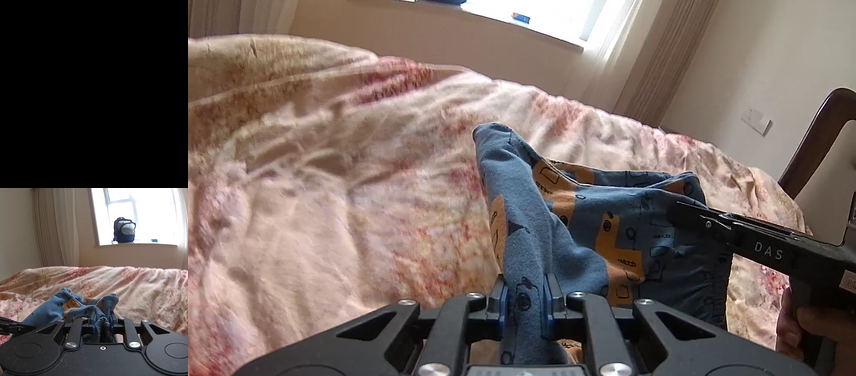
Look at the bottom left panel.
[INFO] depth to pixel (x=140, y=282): 36.4cm
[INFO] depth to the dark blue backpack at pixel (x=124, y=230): 148.9cm
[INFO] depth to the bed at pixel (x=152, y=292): 29.8cm
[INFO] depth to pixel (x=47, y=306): 20.6cm
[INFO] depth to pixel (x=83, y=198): 142.6cm
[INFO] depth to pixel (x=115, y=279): 41.4cm
